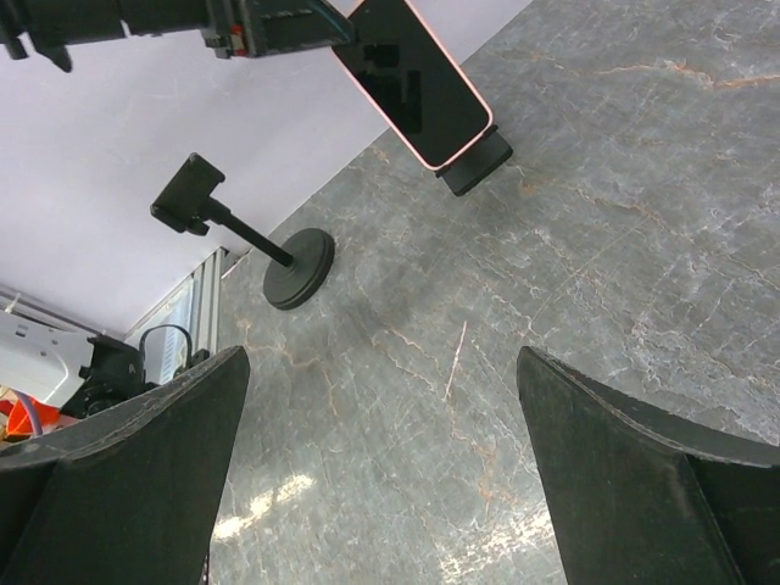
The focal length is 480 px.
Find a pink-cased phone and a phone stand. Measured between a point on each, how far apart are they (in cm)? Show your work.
Pink-cased phone: pixel (432, 167), depth: about 44.9 cm
Phone stand: pixel (299, 268), depth: about 57.3 cm
Offset in the image plane: about 17.3 cm
Depth offset = 57.3 - 44.9 = 12.4 cm
Total distance = sqrt(offset in the image plane^2 + depth offset^2) = sqrt(17.3^2 + 12.4^2) = 21.3 cm
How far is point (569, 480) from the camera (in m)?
0.11
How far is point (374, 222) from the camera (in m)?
0.55
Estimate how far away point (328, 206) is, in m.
0.64
